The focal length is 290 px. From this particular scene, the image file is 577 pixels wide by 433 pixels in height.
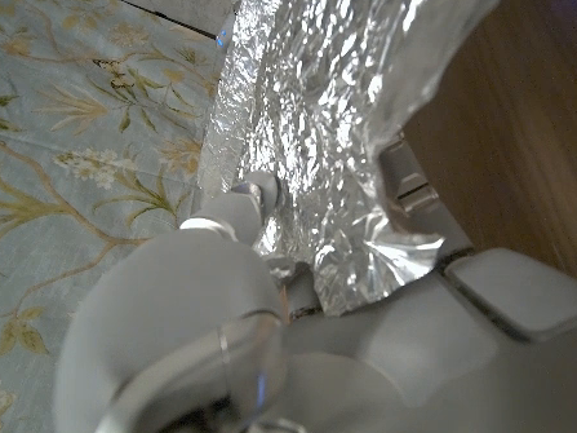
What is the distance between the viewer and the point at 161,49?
708 mm

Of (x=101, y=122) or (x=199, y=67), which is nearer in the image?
(x=101, y=122)

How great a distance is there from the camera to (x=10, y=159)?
0.46 meters

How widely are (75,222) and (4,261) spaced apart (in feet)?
0.27

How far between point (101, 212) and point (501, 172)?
0.52 metres

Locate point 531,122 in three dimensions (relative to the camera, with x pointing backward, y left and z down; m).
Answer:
(-0.170, -0.155, -0.056)

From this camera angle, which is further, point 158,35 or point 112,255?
point 158,35

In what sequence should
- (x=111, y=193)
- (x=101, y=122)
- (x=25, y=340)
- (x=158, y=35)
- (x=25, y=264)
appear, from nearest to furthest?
(x=25, y=340) → (x=25, y=264) → (x=111, y=193) → (x=101, y=122) → (x=158, y=35)

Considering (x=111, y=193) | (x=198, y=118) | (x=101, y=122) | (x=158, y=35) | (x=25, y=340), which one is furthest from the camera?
(x=158, y=35)

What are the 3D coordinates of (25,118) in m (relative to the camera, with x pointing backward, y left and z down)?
(-0.500, 0.407, -0.140)

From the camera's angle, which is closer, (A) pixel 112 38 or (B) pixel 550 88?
(B) pixel 550 88

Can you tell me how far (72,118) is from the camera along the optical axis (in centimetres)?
53.4

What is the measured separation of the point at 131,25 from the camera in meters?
0.71

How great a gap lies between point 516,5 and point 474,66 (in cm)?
4.1

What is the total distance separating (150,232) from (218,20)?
0.59 metres

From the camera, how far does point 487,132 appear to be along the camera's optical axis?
198mm

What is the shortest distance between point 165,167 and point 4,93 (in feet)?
0.80

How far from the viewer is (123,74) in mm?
630

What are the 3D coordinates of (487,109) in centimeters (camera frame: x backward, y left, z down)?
(-20.2, -14.8, -7.3)

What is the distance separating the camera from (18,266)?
392 mm

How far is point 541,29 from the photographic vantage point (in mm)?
176

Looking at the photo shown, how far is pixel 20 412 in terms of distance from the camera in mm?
331

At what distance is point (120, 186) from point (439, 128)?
1.591 feet
